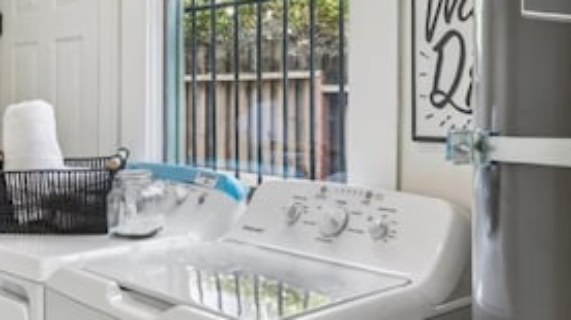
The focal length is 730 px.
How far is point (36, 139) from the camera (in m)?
2.031
